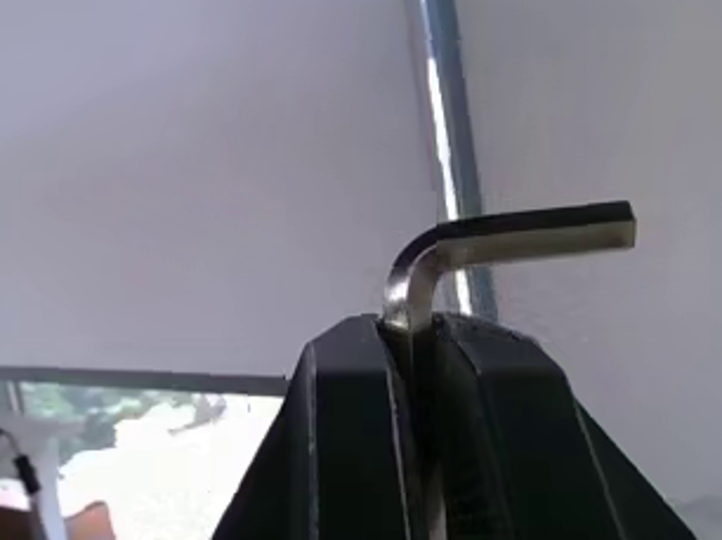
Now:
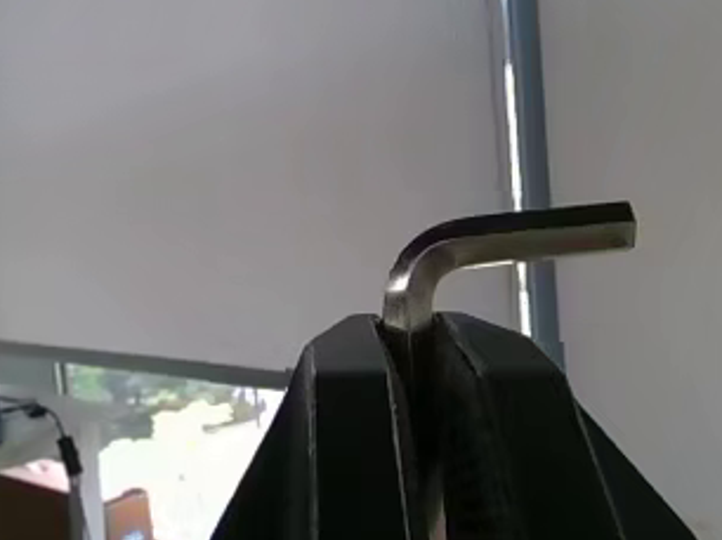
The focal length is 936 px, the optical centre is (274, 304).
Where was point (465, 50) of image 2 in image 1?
[387, 49]
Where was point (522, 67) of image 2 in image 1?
[443, 62]
